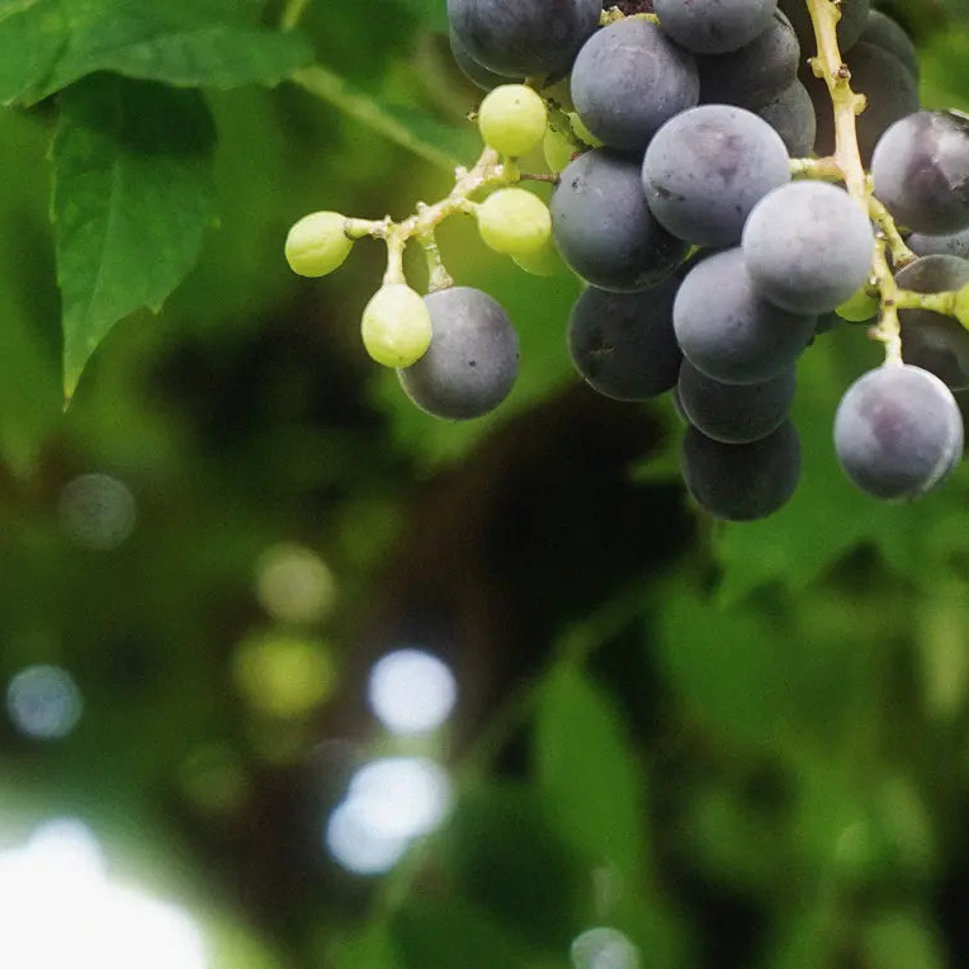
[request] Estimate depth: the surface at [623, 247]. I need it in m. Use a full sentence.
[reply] Seen from the camera, the surface at [623, 247] lies at a depth of 0.213m.
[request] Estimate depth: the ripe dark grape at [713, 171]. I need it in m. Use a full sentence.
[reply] Seen from the camera, the ripe dark grape at [713, 171] lies at a depth of 0.203m.
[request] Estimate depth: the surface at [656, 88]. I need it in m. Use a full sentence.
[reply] Seen from the camera, the surface at [656, 88] lies at a depth of 0.211m.
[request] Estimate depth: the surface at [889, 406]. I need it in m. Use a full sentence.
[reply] Seen from the camera, the surface at [889, 406] lies at a depth of 0.196m.
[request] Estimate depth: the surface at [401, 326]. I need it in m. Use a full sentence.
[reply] Seen from the camera, the surface at [401, 326] lies at a depth of 0.214m.
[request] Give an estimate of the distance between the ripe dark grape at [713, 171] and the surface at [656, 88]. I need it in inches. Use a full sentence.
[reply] As the crow flies, the ripe dark grape at [713, 171] to the surface at [656, 88] is 0.6in.
